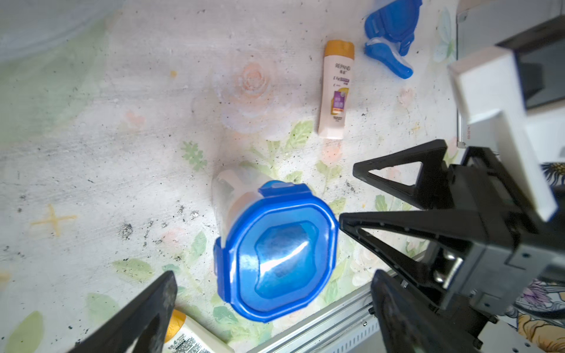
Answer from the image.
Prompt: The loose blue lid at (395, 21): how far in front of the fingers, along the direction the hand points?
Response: About 30.3 cm.

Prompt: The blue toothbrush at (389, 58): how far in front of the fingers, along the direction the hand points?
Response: About 28.3 cm.

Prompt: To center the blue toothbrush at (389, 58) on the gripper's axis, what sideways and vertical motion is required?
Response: Right 17.4 cm, then up 9.6 cm.

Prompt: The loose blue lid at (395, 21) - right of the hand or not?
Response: Yes.

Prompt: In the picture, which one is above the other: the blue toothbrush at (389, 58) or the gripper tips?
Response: The blue toothbrush at (389, 58).

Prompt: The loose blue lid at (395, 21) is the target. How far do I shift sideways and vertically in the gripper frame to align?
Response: Right 18.2 cm, then up 14.3 cm.

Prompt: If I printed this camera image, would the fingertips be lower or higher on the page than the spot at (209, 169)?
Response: Lower.

